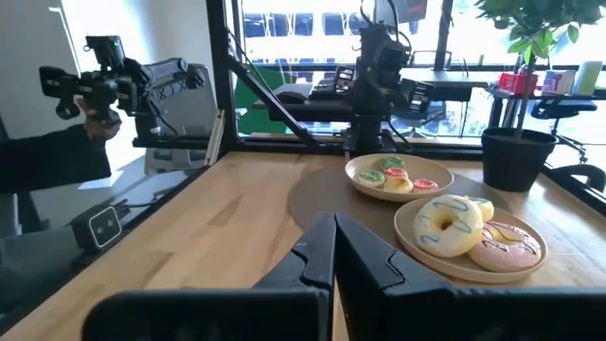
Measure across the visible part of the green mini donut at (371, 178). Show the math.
True size ≈ 5.1 cm
Edges: (358, 178), (384, 178)
Apparent size = 384 − 358 = 26 px
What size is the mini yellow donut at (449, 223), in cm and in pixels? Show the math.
True size ≈ 7.9 cm
Edges: (448, 195), (448, 257)
Apparent size = 257 − 195 = 62 px
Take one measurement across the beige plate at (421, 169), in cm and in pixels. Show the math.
True size ≈ 19.3 cm
Edges: (347, 175), (452, 181)
Apparent size = √((452 − 347)² + (181 − 175)²) = 105 px
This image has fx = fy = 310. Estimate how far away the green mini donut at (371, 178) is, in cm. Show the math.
Distance = focal length × true size ÷ apparent size = 310 × 5.1 ÷ 26 = 60.8 cm
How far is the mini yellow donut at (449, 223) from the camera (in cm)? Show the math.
Distance = focal length × true size ÷ apparent size = 310 × 7.9 ÷ 62 = 39.5 cm
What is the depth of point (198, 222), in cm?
48.5
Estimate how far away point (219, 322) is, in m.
0.035
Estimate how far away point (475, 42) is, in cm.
301.7
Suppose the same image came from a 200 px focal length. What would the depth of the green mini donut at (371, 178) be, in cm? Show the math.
Distance = focal length × true size ÷ apparent size = 200 × 5.1 ÷ 26 = 39.2 cm
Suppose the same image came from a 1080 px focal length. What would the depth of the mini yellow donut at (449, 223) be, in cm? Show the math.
Distance = focal length × true size ÷ apparent size = 1080 × 7.9 ÷ 62 = 137.6 cm
